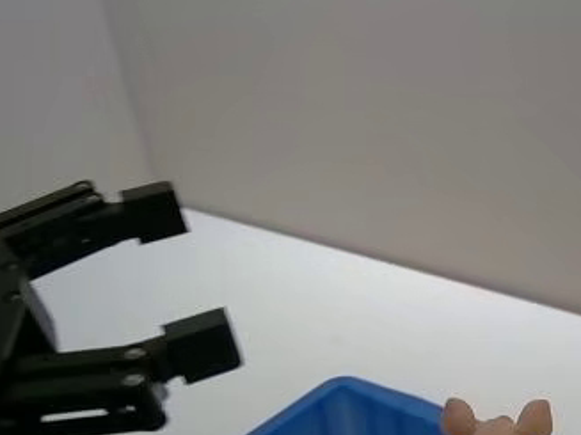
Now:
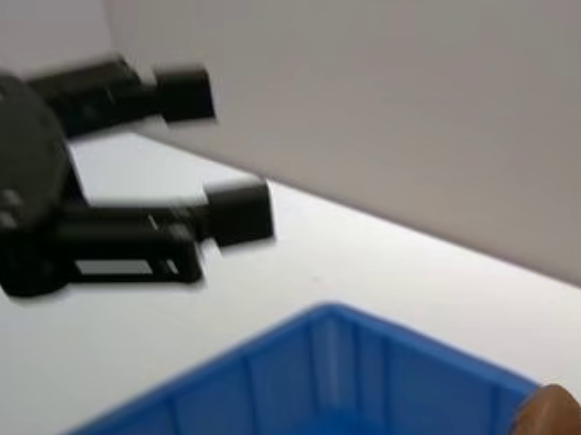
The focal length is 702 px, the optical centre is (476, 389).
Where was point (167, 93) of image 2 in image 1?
[137, 212]
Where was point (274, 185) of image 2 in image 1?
[299, 244]
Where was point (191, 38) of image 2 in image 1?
[205, 109]
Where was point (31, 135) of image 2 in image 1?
out of view
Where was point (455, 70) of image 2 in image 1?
[459, 114]
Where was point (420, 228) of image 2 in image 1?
[442, 273]
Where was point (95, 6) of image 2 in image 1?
[116, 89]
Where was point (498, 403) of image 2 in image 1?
out of view
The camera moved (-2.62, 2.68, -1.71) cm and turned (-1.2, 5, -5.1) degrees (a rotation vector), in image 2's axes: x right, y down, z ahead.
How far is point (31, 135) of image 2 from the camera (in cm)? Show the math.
Match in image 1: out of view, so can't triangulate
Estimated depth: about 20.9 cm
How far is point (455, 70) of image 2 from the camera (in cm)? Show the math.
Match in image 1: (459, 114)
Lens distortion: small
With the camera's turn undone = (459, 114) rotated by (1.2, -5, 5.1) degrees = (423, 92)
Shift in x = 423 - 455 = -32 px
Pixels from centre = 423 - 476 = -53 px
Depth = (focal length * move right - pixels from centre * move ahead) / shift = (702 * (-2.62) - (-53) * (-1.71)) / (-32) = (-1839.24 - 90.63) / (-32) = -1929.87 / (-32) = 60.3 cm
